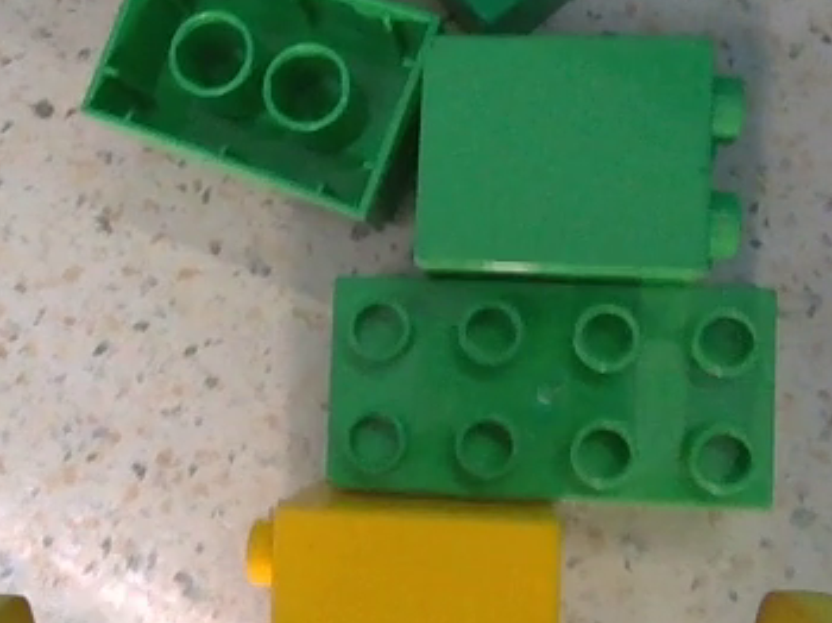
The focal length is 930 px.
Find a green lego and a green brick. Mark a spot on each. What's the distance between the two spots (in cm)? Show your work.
Green lego: at (474, 388), depth ≈ 13.4 cm
Green brick: at (569, 146), depth ≈ 12.3 cm
Difference in the image plane ≈ 3.5 cm
Depth difference = 13.4 - 12.3 = 1.1 cm
Straight-line distance = √(difference in the image plane² + depth difference²) = √(3.5² + 1.1²) = 3.7 cm
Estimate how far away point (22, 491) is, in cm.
16.5
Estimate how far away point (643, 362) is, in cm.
13.1
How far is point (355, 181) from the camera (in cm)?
14.0
